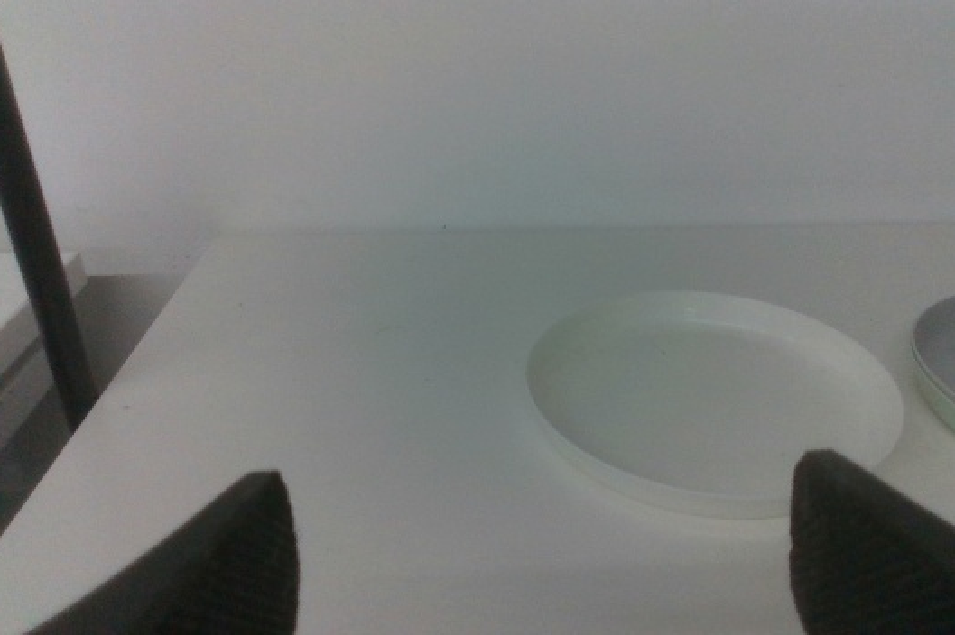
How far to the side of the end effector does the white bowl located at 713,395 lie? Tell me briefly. 94 mm right, roughly.
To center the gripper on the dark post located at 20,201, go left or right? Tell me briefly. My answer: left.
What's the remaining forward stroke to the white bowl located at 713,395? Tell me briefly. Still 275 mm.
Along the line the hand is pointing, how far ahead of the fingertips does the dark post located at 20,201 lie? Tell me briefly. Around 288 mm forward.
